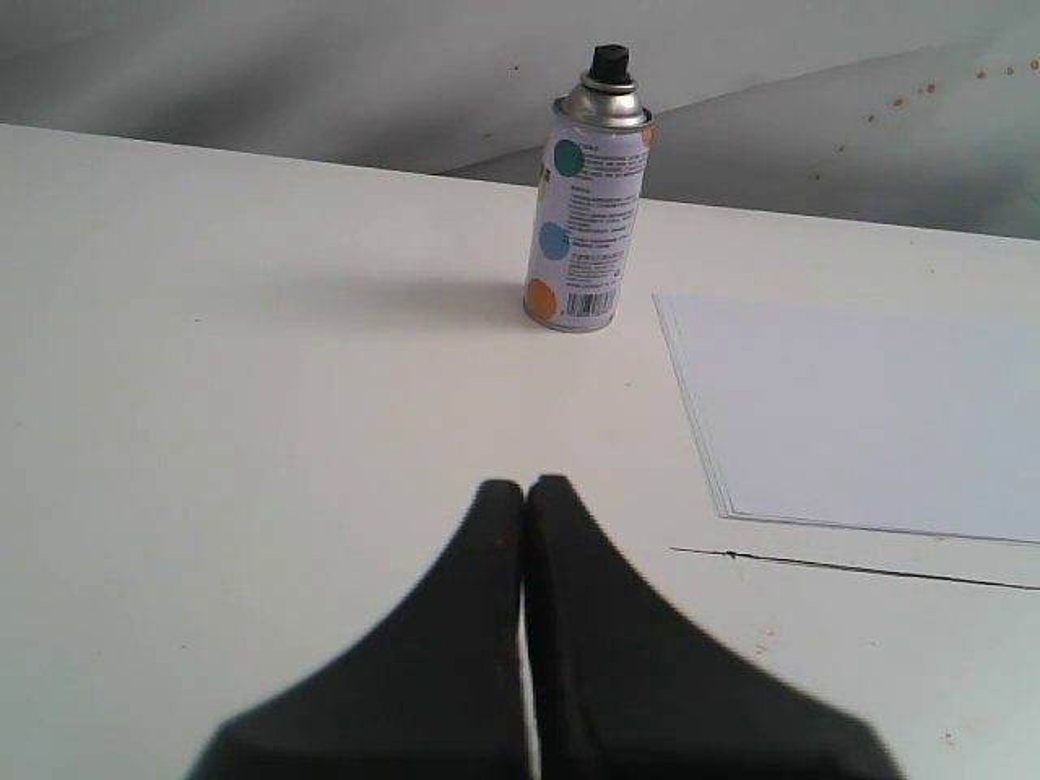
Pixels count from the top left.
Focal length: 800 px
| the spray can actual length | 0.17m. |
| camera range to the spray can | 0.44m. |
| the spray can width | 0.06m. |
